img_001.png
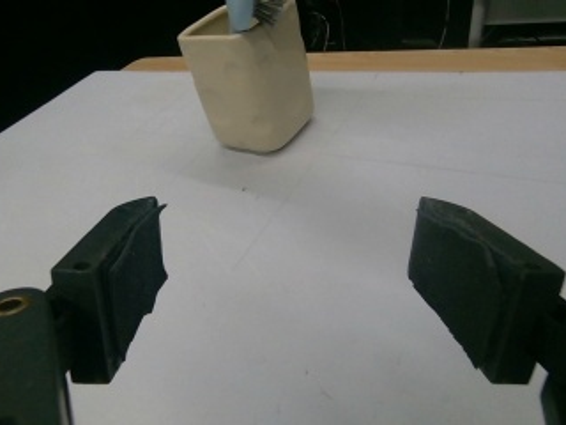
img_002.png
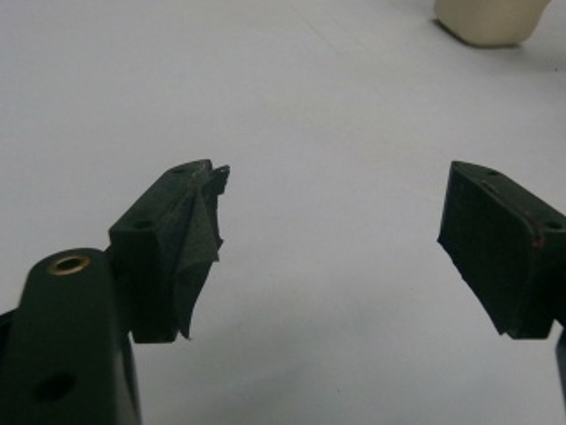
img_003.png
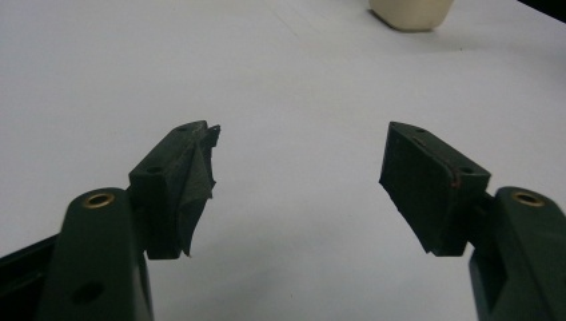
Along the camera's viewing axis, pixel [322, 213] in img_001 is 10.9in out.
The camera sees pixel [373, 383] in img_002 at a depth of 5.2in.
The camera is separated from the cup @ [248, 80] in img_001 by 11.4in.
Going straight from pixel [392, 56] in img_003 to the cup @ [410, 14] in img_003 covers 2.9in.
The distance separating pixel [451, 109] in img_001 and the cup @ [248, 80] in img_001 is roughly 6.9in.
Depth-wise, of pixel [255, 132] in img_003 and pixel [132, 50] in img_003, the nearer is pixel [255, 132] in img_003.
